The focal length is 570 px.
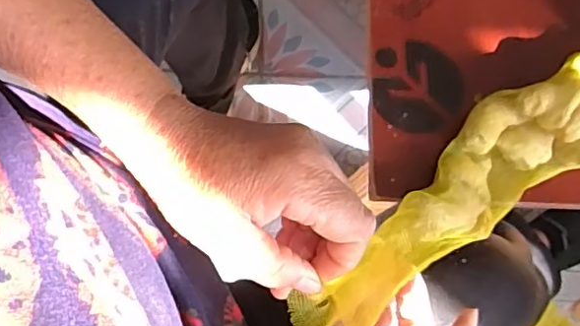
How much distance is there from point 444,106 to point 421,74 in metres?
0.029

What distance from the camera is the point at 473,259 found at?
47.0cm

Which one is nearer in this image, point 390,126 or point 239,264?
point 239,264

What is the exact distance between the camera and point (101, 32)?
0.271 m

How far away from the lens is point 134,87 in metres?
0.264

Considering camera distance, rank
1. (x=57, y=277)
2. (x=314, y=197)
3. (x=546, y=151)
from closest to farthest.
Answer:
(x=57, y=277)
(x=314, y=197)
(x=546, y=151)

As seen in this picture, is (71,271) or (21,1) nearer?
(71,271)

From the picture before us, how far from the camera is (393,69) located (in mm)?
439

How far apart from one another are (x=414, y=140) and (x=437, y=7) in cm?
11.0

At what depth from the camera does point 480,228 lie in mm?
396

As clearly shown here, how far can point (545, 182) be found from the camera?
0.426 m

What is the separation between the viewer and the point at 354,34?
100.3 centimetres

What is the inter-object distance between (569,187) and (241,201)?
0.945 ft

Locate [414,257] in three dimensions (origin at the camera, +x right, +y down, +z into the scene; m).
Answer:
(0.077, 0.060, 0.367)

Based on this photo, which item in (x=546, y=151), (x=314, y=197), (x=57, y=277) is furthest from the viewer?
(x=546, y=151)

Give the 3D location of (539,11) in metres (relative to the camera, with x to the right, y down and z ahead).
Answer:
(0.186, -0.113, 0.463)

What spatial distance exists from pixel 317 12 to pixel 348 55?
0.094 meters

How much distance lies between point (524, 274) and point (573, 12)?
206mm

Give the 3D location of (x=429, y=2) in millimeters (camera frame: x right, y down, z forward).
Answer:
(104, -121, 457)

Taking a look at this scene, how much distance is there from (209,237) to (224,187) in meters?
0.031

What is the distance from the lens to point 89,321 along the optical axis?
0.683ft

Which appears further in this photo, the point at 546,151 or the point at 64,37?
the point at 546,151

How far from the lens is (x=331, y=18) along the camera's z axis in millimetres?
1005
